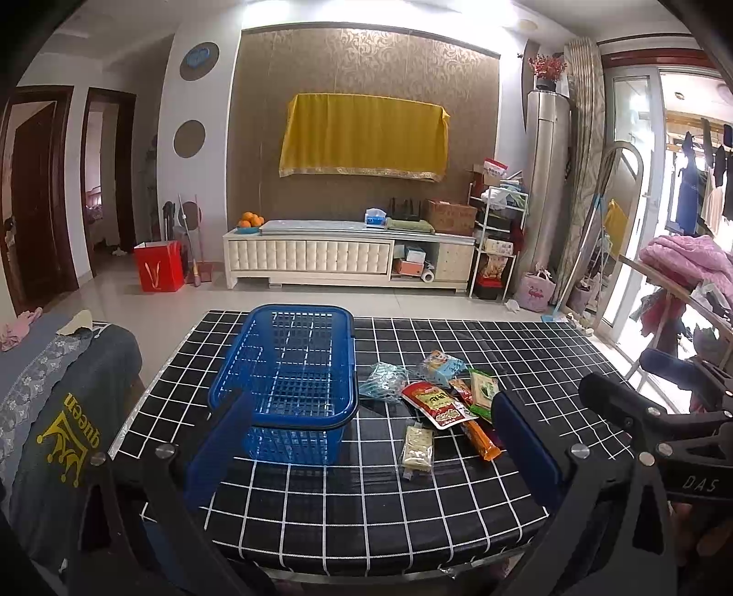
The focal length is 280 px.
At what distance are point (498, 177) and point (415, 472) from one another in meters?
2.059

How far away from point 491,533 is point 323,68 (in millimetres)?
2404

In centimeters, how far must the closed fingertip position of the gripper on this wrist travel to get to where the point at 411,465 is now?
26.7

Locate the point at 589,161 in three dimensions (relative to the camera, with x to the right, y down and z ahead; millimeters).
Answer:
(1640, -1097, 1414)

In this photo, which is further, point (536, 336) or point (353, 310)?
point (353, 310)

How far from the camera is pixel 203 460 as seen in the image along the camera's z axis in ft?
0.219

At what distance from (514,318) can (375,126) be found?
1630 mm

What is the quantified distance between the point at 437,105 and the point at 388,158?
1.903ft

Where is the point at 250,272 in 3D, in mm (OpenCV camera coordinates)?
(-808, -235, 1753)

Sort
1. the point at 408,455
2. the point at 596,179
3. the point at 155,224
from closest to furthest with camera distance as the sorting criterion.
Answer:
the point at 408,455
the point at 596,179
the point at 155,224

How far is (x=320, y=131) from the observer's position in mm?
1641

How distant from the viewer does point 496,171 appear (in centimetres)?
177.9

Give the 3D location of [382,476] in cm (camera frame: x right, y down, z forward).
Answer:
(1.5, 21.6, 31.2)

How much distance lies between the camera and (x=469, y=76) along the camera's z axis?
1560 mm

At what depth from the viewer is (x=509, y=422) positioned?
9.3 cm

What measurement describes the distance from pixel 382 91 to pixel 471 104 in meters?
0.702

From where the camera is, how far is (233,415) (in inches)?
3.59

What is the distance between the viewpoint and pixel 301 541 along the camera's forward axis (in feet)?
0.718

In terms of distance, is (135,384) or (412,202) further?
(412,202)

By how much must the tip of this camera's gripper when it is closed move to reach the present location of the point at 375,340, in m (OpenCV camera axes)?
(0.010, 0.037, 0.471)

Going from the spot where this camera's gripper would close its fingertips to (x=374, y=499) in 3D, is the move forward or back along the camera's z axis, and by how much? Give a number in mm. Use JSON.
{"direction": "forward", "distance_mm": 149}

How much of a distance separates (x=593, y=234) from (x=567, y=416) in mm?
1941

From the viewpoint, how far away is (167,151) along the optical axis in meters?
1.517

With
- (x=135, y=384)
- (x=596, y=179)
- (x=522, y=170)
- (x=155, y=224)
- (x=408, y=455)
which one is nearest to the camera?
(x=408, y=455)

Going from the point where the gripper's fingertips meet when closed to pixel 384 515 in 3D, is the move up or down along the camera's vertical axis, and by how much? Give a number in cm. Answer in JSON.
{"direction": "down", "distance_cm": 20.6}

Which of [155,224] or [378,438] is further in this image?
[155,224]

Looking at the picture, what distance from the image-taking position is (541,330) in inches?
27.11
